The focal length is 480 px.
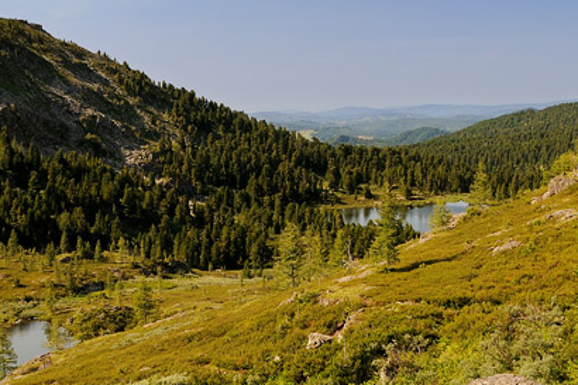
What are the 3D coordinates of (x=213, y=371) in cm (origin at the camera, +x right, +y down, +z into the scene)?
(-480, 1040, 2850)

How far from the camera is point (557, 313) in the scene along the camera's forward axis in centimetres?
2755

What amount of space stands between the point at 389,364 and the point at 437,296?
1010cm

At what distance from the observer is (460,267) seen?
1778 inches

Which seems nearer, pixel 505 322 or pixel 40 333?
pixel 505 322

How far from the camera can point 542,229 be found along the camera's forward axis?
171 ft

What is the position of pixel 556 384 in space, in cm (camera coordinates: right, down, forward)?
(962, 719, 2160)

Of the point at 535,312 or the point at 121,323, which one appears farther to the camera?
the point at 121,323

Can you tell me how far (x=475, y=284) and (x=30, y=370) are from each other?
43773 mm

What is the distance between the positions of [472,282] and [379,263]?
2052 cm

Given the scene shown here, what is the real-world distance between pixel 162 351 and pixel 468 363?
2396 centimetres

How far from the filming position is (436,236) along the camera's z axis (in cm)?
8018

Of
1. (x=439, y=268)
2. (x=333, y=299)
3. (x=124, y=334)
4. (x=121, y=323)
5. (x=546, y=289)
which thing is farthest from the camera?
(x=121, y=323)

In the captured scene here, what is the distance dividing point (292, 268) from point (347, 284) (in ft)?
89.6

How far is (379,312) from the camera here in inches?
1276

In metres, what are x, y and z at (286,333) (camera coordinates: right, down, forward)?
(-0.70, 9.35, 33.56)

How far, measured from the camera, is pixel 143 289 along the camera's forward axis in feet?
222

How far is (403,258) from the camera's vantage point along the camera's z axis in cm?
6028

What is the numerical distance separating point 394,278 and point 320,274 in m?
30.6

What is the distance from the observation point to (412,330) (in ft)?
97.2

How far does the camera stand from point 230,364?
97.9 ft

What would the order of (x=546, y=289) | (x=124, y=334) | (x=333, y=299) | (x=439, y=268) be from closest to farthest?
(x=546, y=289), (x=333, y=299), (x=439, y=268), (x=124, y=334)

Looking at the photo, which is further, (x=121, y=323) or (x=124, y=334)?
(x=121, y=323)
